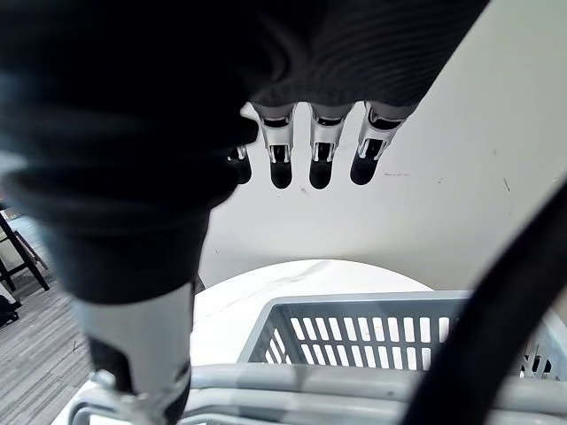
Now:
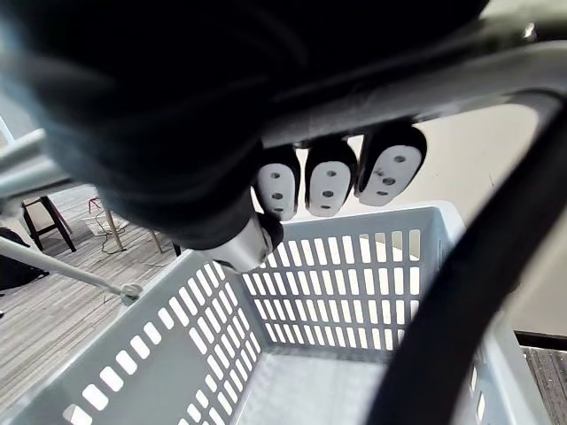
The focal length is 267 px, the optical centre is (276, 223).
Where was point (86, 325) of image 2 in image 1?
[52, 379]
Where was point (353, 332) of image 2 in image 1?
out of view
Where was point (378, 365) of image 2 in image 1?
out of view
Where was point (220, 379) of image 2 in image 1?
out of view
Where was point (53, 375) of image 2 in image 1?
out of view
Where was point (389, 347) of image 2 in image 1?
out of view
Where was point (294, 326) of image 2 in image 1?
out of view
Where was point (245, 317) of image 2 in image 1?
out of view
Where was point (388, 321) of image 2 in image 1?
out of view
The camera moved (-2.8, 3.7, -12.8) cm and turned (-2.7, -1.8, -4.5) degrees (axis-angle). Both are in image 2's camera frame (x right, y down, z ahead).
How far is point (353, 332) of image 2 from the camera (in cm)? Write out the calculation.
In image 1: out of view, so can't triangulate
Depth by eye ≈ 32.8 cm
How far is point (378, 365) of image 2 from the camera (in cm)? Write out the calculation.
In image 1: out of view, so can't triangulate
Depth by eye ≈ 31.7 cm
